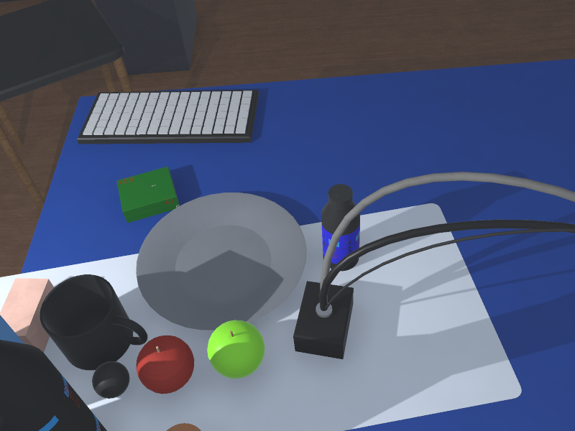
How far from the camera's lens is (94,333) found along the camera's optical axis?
68.0cm

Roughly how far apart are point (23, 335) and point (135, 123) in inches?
17.15

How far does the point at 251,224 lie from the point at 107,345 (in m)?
0.265

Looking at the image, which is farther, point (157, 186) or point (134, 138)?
point (134, 138)

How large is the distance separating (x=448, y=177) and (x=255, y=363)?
0.997ft

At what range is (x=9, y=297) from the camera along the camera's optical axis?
0.748 m

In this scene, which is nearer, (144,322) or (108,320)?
(108,320)

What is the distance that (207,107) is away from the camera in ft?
3.396

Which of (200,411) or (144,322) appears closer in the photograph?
(200,411)

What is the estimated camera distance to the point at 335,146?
37.97 inches

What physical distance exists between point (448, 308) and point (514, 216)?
19.0cm

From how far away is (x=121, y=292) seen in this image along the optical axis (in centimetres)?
80.5

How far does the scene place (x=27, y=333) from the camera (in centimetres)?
71.5

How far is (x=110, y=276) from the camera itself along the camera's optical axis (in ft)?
2.704

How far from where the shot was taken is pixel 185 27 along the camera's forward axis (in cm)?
231.5

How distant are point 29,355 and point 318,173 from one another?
531 millimetres

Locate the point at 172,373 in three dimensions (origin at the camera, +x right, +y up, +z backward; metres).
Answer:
(-0.131, -0.178, -0.665)

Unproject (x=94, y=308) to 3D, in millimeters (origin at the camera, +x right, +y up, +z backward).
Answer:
(-256, -124, -780)

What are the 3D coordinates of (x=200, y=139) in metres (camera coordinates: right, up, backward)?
(-0.145, 0.127, -0.987)

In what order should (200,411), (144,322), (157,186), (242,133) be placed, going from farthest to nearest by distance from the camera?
(242,133) > (157,186) > (144,322) > (200,411)

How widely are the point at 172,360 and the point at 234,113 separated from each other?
48.7 centimetres

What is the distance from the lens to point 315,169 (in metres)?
0.934

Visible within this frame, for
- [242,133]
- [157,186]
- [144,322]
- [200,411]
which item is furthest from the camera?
[242,133]
